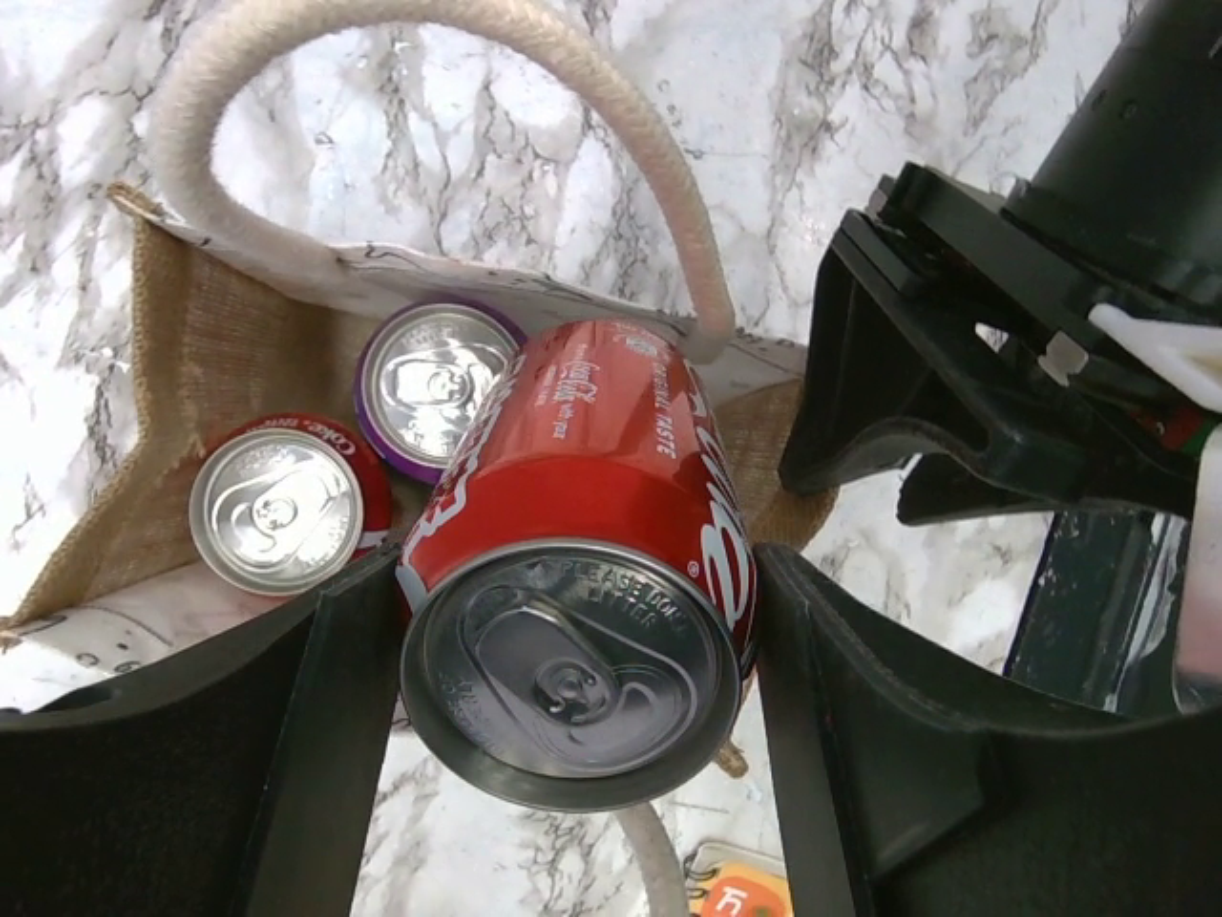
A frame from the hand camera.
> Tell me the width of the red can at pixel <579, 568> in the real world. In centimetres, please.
About 5.7cm, judging by the image.
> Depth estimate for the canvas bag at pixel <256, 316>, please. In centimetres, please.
Its depth is about 28.6cm.
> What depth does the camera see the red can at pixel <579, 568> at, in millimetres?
109mm from the camera.
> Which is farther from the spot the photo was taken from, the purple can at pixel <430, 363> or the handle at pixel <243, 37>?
The purple can is further away.
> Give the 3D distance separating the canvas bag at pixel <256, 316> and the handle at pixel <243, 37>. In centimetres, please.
Looks like 17.0cm.
